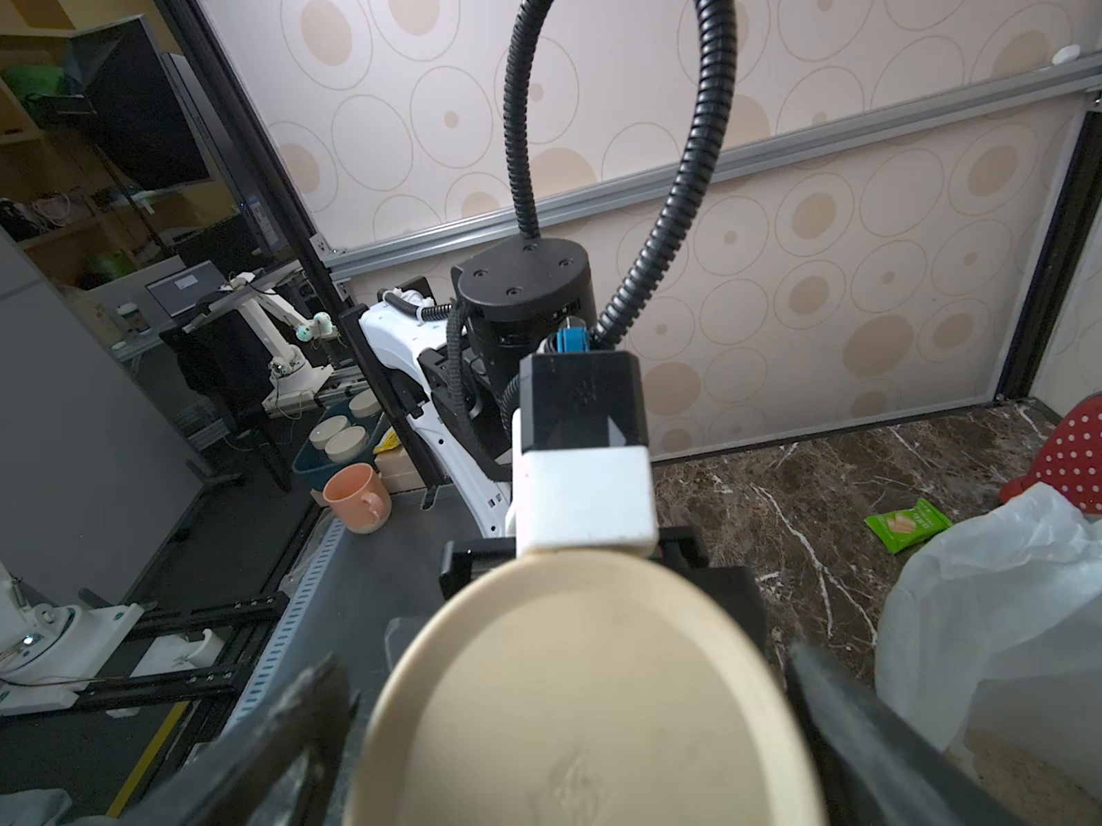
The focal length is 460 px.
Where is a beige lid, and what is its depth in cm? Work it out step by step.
Position in the image: (584, 698)
Endpoints: (384, 688), (779, 688)
Apparent span = 779 - 384 = 395 px
Physical span ~ 7.2 cm
Distance = focal length * physical span / apparent span = 460 * 7.2 / 395 = 8.4 cm
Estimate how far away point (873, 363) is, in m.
0.767
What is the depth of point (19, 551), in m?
1.690
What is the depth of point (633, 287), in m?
0.136
